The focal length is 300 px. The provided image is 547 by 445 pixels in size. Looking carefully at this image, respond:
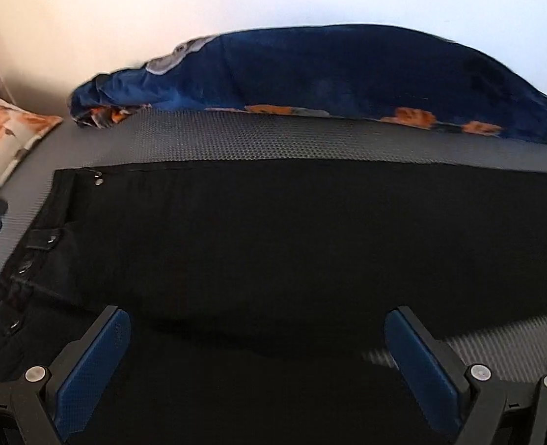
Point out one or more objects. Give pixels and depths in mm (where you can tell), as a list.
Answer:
- rolled blue blanket [333,78]: 316 mm
- grey mesh mattress [259,137]

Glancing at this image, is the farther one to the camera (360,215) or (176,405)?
(360,215)

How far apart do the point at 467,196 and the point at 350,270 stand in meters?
0.15

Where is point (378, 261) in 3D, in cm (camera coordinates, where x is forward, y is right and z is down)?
(23.3, 8.5, 3.2)

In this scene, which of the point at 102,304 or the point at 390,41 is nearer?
the point at 102,304

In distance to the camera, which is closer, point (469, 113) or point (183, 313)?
point (183, 313)

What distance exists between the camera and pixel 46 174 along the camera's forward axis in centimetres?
40.2

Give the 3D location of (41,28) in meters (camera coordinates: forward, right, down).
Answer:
(0.422, -0.519, -0.441)

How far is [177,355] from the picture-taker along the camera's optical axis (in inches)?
7.89

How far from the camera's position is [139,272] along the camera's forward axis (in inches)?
9.40

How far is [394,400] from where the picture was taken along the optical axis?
0.16 meters

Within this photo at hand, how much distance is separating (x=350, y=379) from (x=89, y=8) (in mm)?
669

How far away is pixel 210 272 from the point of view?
23.8cm

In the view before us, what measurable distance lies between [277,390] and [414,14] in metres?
0.43

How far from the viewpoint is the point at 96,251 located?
0.26 meters

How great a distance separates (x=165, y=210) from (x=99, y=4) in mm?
437

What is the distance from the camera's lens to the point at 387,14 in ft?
0.99

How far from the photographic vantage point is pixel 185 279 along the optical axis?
23.4 centimetres
